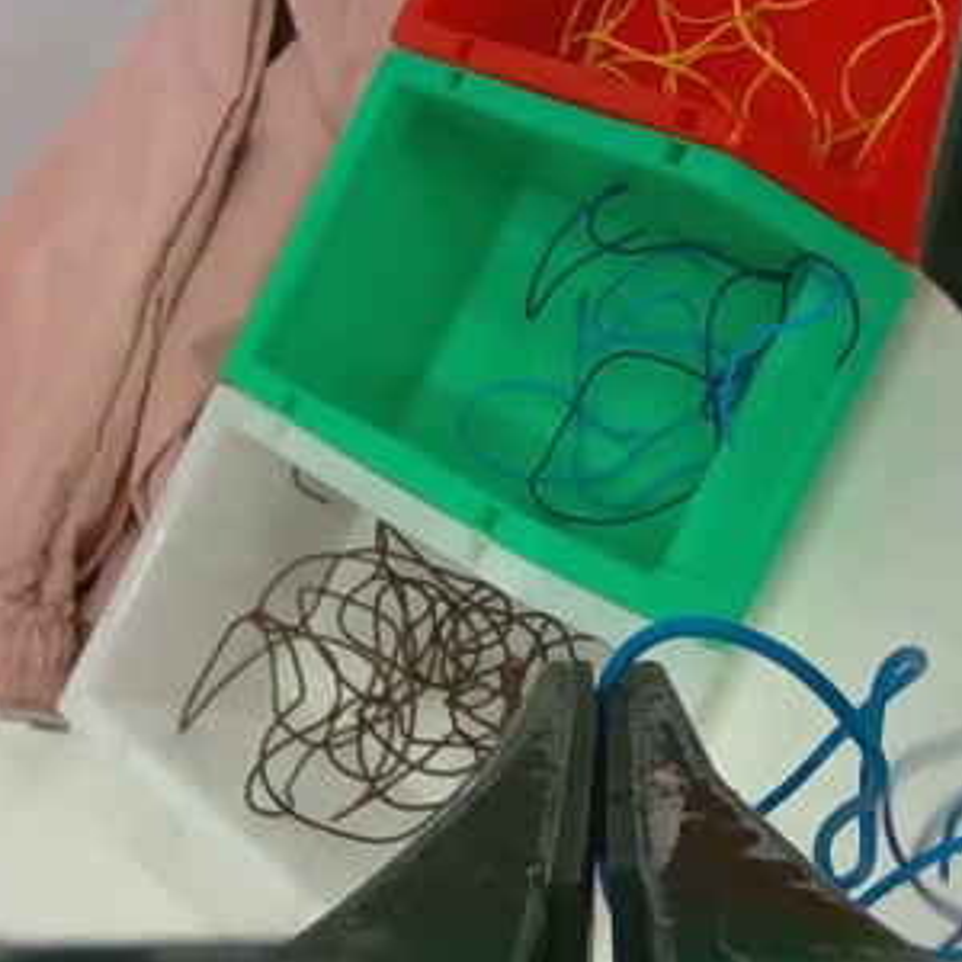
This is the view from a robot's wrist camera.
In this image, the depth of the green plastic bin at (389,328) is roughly 48.0 cm.
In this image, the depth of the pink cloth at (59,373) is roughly 49.8 cm.
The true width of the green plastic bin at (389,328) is 11.9 cm.
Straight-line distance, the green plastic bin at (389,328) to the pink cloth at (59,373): 12.4 cm.
